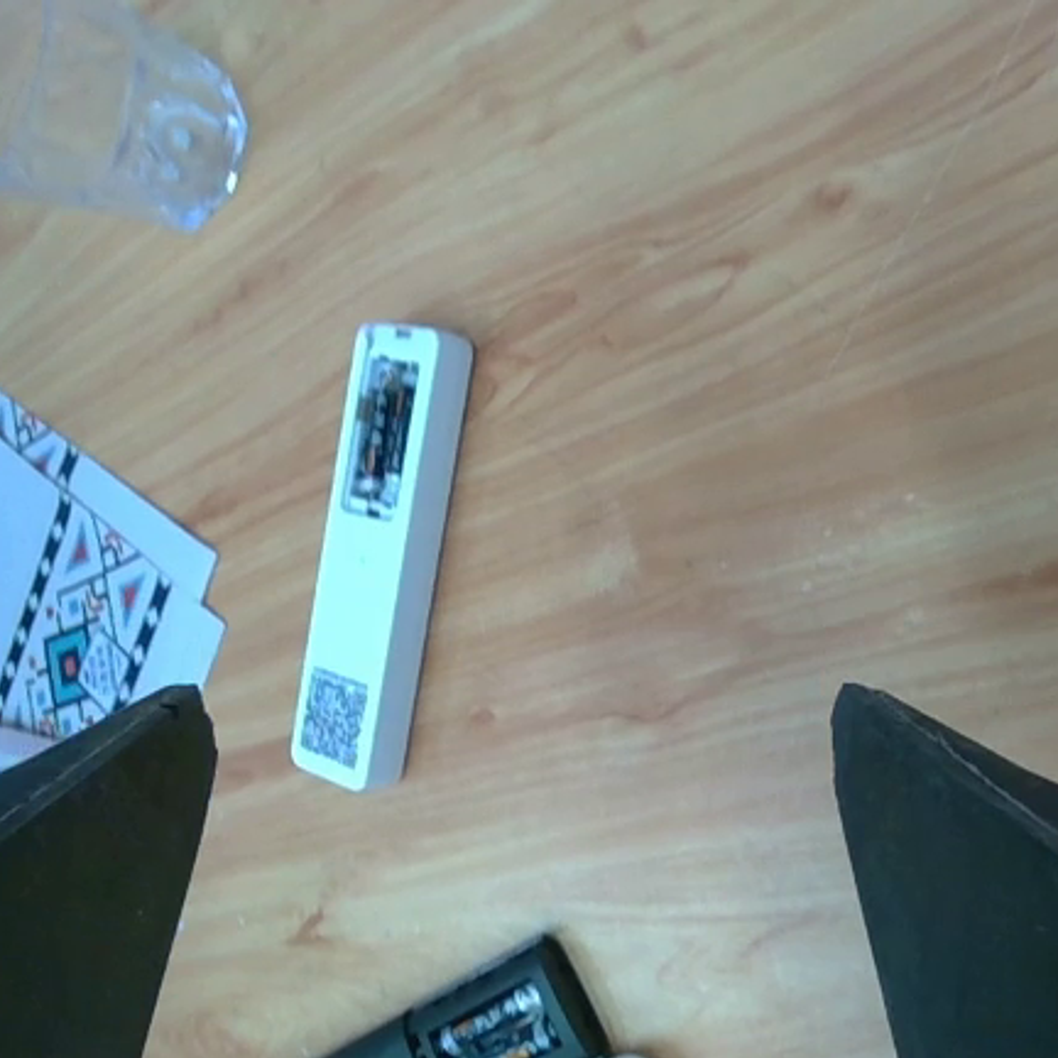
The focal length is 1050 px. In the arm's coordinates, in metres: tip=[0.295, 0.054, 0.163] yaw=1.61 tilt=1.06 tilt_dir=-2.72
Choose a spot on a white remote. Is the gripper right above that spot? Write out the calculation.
White remote: at (412, 361)
Going straight down, the gripper lands at: (828, 678)
Error right in the image ≈ -0.121 m
Error up in the image ≈ 0.099 m
Image right, in the arm's axes = (cos(yaw), sin(yaw)) = (cos(1.61), sin(1.61)) = (-0.039, 0.999)
Image up, in the arm's axes = (-sin(yaw), cos(yaw)) = (-0.999, -0.039)
Move = error right × image right + error up × image up = -0.121 × (-0.039, 0.999) + 0.099 × (-0.999, -0.039) = (-0.094, -0.125) m
Target = tip + move = (0.295, 0.054) + (-0.094, -0.125) = (0.201, -0.071) m
Length of the move = √((-0.094)² + (-0.125)²) = 0.156 m
Lined up (within 0.02 m)? 0.156 ≥ 0.02, so no
